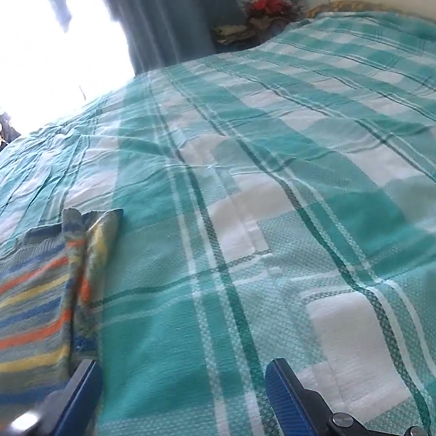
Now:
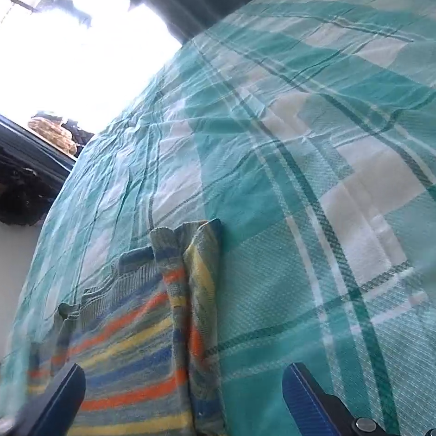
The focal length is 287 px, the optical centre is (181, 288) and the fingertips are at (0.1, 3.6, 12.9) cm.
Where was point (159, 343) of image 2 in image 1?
[50, 296]
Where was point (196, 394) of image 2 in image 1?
[78, 331]
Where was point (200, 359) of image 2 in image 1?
[86, 305]
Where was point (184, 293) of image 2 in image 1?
[81, 257]
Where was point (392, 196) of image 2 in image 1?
[266, 210]
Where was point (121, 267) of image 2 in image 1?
[26, 239]
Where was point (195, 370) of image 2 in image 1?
[80, 311]
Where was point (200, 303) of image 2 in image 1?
[94, 263]
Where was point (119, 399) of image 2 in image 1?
[2, 343]
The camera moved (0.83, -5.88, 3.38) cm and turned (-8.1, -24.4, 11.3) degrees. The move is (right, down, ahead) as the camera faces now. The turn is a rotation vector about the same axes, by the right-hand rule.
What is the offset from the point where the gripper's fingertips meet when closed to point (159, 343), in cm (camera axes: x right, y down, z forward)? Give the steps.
In image 1: (50, 296)
Lens distortion: large, but it mostly cancels out here
With the camera's turn undone = (50, 296) rotated by (8.1, 24.4, -11.3) degrees = (180, 268)
Parallax in y = 268 - 343 = -75 px
Pixels from centre = 268 - 288 = -20 px
Depth = (focal length * move down - pixels from centre * move ahead) / parallax = (287 * (-5.88) - (-20) * 3.38) / (-75) = (-1687.56 - (-67.6)) / (-75) = -1619.96 / (-75) = 21.6 cm
Right of the camera = (x - centre x) * depth / focal length = (159 - 181) * 21.6 / 287 = -1.7 cm
Down from the camera = (y - centre y) * depth / focal length = (343 - 288) * 21.6 / 287 = 4.1 cm
Offset = (right, down, depth) - fingertips = (-1.7, 4.1, 21.6) - (0.1, 3.6, 12.9) = (-1.8, 0.5, 8.7) cm
If I closed now, would that point be between the fingertips? no
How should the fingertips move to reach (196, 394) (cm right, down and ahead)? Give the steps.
In image 1: (78, 331)
Lens distortion: small
With the camera's turn undone = (78, 331) rotated by (8.1, 24.4, -11.3) degrees = (210, 295)
Parallax in y = 295 - 394 = -99 px
Pixels from centre = 295 - 288 = 7 px
Depth = (focal length * move down - pixels from centre * move ahead) / parallax = (287 * (-5.88) - 7 * 3.38) / (-99) = (-1687.56 - 23.66) / (-99) = -1711.22 / (-99) = 17.3 cm
Right of the camera ~ 0.9 cm
Down from the camera ~ 6.7 cm
Offset = (right, down, depth) - fingertips = (0.9, 6.7, 17.3) - (0.1, 3.6, 12.9) = (0.8, 3.1, 4.4) cm
If I closed now, would that point be between the fingertips? no
